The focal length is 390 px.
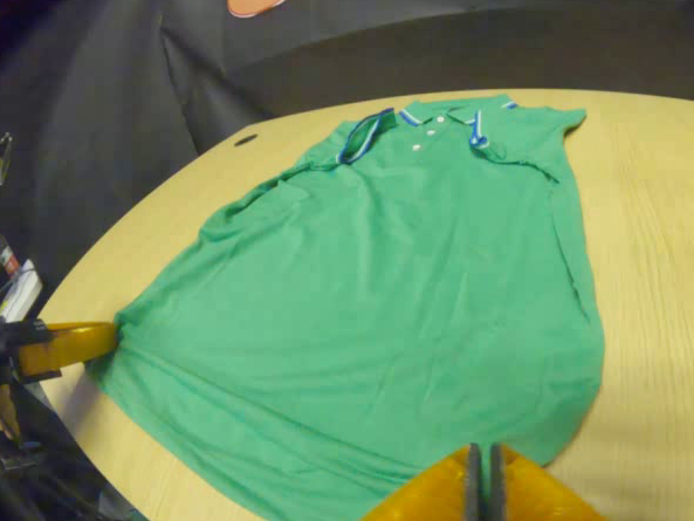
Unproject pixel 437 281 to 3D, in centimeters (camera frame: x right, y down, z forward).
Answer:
(5.7, 1.5, 23.2)

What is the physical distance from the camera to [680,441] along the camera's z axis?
92 millimetres

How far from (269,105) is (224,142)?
148mm

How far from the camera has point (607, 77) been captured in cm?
45.0

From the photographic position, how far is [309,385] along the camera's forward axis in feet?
0.680

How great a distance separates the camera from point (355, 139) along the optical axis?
0.461m

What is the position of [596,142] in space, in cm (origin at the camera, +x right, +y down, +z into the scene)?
(25.6, -15.8, 32.5)

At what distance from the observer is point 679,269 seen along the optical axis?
16.1 centimetres

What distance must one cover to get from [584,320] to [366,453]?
0.457 ft

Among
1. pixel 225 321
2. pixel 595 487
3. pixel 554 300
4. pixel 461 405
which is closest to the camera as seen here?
pixel 595 487

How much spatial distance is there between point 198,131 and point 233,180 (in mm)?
628

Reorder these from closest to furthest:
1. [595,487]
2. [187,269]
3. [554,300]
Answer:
[595,487] → [554,300] → [187,269]

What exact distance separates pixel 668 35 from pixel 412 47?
44.6 cm

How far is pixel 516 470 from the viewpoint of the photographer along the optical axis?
0.100 meters

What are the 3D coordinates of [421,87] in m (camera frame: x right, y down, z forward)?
(0.112, -0.381, 0.649)

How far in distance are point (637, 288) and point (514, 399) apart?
10.6cm

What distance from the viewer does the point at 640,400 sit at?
0.117m

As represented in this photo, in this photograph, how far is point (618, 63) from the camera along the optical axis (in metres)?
0.418

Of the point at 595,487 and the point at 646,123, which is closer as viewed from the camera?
the point at 595,487

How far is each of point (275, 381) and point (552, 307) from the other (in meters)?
0.173

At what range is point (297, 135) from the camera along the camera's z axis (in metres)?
0.648

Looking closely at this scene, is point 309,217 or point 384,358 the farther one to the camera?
point 309,217

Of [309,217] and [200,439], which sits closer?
[200,439]
